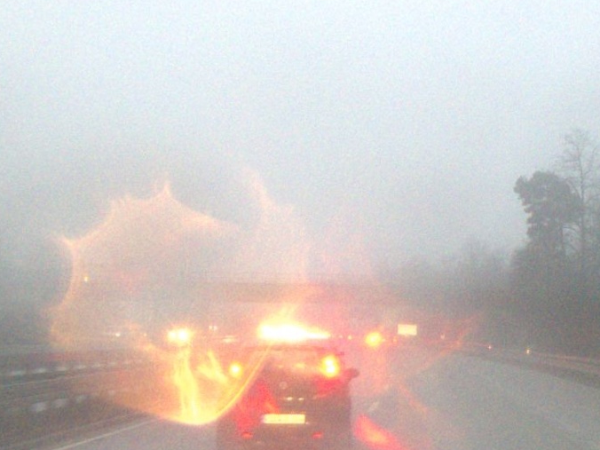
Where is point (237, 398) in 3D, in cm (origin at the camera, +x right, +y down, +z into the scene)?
(-71, 187, 1632)

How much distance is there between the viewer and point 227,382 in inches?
643

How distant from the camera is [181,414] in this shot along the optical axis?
16.2 m

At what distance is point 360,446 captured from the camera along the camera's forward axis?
16256 millimetres

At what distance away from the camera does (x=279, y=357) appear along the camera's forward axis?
1645 centimetres

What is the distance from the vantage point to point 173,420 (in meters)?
16.1

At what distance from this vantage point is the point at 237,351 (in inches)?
649

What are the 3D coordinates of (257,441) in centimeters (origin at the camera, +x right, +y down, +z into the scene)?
(-48, 234, 1629)

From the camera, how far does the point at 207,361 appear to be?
16.5 metres

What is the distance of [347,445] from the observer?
16.2 metres

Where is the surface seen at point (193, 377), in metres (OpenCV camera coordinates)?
(-1.20, 1.64, 16.27)

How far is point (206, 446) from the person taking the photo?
16.2 metres
